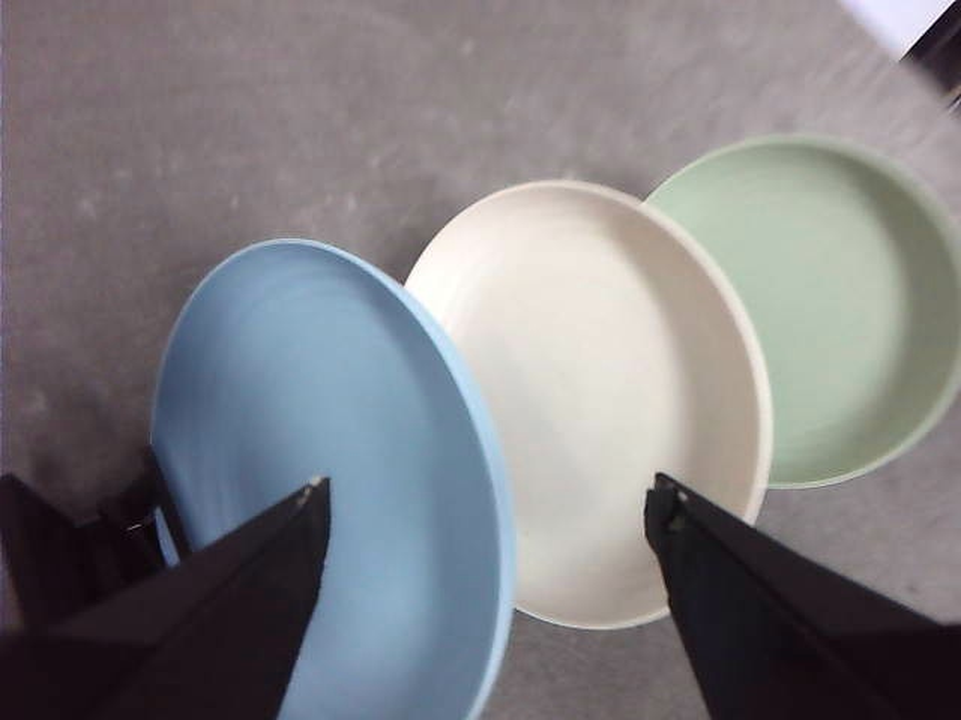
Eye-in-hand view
What lateral correction lines the TCP up with the blue plate at pixel (305,368)?
[1] left 0.08 m
[2] right 0.08 m
1
How much does the wrist need to advance for the fingertips to be even with the pale green plate at pixel (835,248)?
[1] 0.27 m
[2] 0.14 m
1
remaining fingertip advance to the cream-white plate at pixel (602,333)?
[1] 0.18 m
[2] 0.10 m
1
How much further along its pointing direction must the tool tip go to reach the level of the blue plate at pixel (305,368)?
[1] 0.15 m
[2] 0.25 m
1
does the gripper's pointing line pass within 0.026 m of the cream-white plate at pixel (602,333)
[1] No
[2] Yes
1
Which way should the end effector shift to line up with the pale green plate at pixel (835,248), left or right?
[1] right
[2] left
1
